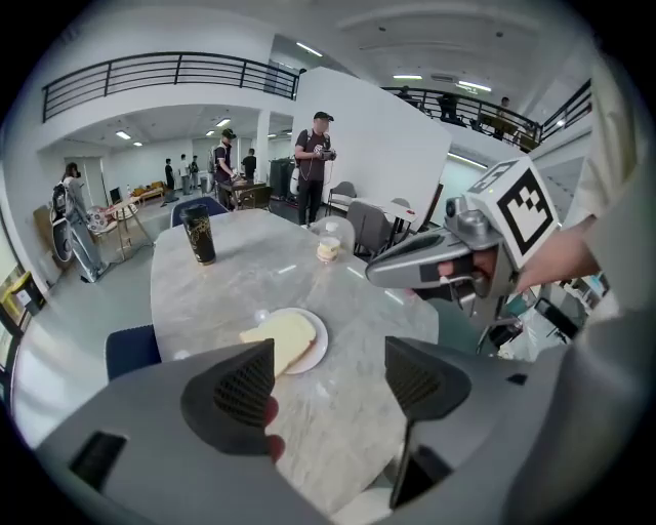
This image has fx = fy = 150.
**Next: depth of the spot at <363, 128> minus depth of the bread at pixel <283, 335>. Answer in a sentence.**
The depth gap between the bread at pixel <283, 335> and the farther spot at <363, 128> is 1998 mm.

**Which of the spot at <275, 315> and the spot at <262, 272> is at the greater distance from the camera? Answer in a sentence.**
Between the spot at <262, 272> and the spot at <275, 315>, the one that lies farther from the camera is the spot at <262, 272>.

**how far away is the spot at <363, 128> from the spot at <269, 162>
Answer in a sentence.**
The Euclidean distance from the spot at <269, 162> to the spot at <363, 128> measures 2348 mm.

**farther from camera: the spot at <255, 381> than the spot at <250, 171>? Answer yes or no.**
No.

